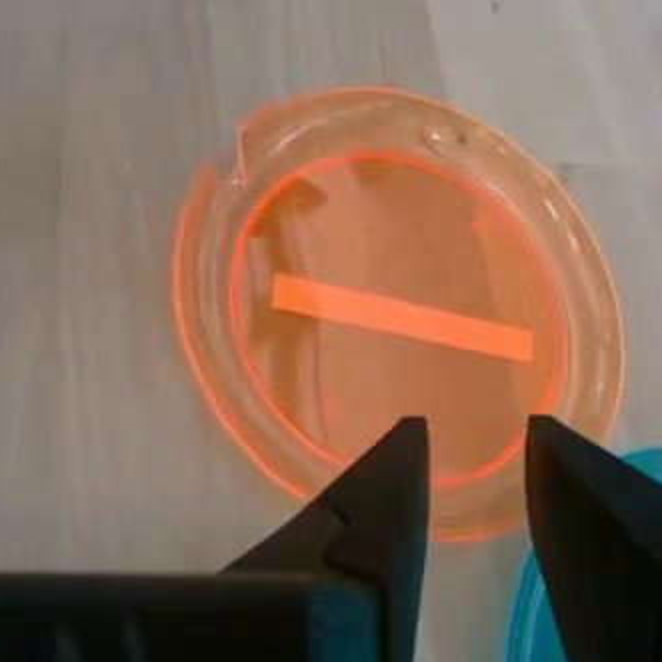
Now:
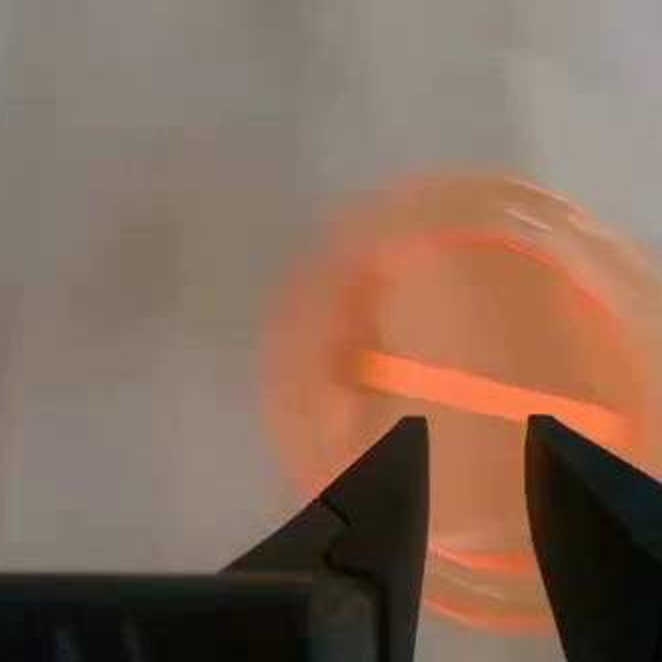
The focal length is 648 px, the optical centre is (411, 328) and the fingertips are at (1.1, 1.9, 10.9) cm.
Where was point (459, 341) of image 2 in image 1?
[374, 264]
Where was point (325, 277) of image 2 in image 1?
[231, 197]
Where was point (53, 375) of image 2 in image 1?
out of view
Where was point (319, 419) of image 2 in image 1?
[237, 347]
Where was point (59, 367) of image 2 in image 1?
out of view
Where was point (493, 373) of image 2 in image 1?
[409, 296]
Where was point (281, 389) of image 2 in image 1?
[189, 313]
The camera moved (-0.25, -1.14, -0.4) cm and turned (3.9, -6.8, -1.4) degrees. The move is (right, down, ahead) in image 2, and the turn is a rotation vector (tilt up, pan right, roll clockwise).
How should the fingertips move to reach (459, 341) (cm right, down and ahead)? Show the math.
In image 1: (374, 264)
Lens distortion: small
Corrected for the turn = (374, 264) rotated by (-3.9, 6.8, 1.4) degrees = (452, 308)
Parallax in y = 308 - 341 = -33 px
Pixels from centre = 308 - 328 = -20 px
Depth = (focal length * move down - pixels from centre * move ahead) / parallax = (648 * (-1.14) - (-20) * (-0.4)) / (-33) = (-738.72 - 8) / (-33) = -746.72 / (-33) = 22.6 cm
Right of the camera = (x - centre x) * depth / focal length = (459 - 411) * 22.6 / 648 = 1.7 cm
Down from the camera = (y - centre y) * depth / focal length = (341 - 328) * 22.6 / 648 = 0.5 cm
Offset = (right, down, depth) - fingertips = (1.7, 0.5, 22.6) - (1.1, 1.9, 10.9) = (0.6, -1.4, 11.7) cm
Between the fingers? no
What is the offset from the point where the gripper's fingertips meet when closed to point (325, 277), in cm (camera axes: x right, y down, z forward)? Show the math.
In image 1: (231, 197)
Lens distortion: small
Corrected for the turn = (231, 197) rotated by (-3.9, 6.8, 1.4) degrees = (316, 242)
Parallax in y = 242 - 277 = -35 px
Pixels from centre = 242 - 328 = -86 px
Depth = (focal length * move down - pixels from centre * move ahead) / parallax = (648 * (-1.14) - (-86) * (-0.4)) / (-35) = (-738.72 - 34.4) / (-35) = -773.12 / (-35) = 22.1 cm
Right of the camera = (x - centre x) * depth / focal length = (325 - 411) * 22.1 / 648 = -2.9 cm
Down from the camera = (y - centre y) * depth / focal length = (277 - 328) * 22.1 / 648 = -1.7 cm
Offset = (right, down, depth) - fingertips = (-2.9, -1.7, 22.1) - (1.1, 1.9, 10.9) = (-4.0, -3.6, 11.2) cm
Between the fingers? no
